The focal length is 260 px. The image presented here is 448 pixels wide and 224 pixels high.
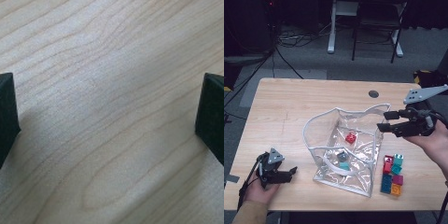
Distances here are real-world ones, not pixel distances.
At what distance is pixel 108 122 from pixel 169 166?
29 millimetres

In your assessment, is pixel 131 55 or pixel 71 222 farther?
pixel 131 55

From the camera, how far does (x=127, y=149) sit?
10.1 cm

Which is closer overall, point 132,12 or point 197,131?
point 197,131

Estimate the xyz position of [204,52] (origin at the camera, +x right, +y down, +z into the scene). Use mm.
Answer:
(42, -27, 122)

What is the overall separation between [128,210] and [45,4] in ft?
0.332

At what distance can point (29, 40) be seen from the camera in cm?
11.5

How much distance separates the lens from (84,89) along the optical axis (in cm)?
10.9

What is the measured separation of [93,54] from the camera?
116 mm

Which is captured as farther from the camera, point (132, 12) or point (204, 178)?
point (132, 12)

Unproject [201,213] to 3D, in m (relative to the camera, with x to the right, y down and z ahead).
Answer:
(0.032, 0.036, 0.095)

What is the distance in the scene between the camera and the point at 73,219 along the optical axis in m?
0.090

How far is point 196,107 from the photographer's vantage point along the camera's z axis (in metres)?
0.111

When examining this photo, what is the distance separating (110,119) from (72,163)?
2.3 cm

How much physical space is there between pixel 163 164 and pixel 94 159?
26 millimetres

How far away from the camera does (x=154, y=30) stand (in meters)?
0.124

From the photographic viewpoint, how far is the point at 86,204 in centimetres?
9.3

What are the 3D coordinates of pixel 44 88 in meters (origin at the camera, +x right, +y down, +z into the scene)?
(-0.029, -0.010, 0.107)

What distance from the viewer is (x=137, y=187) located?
9.7 cm

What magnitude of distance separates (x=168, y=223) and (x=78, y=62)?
0.239 ft

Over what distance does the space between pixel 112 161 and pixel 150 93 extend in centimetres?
3.3
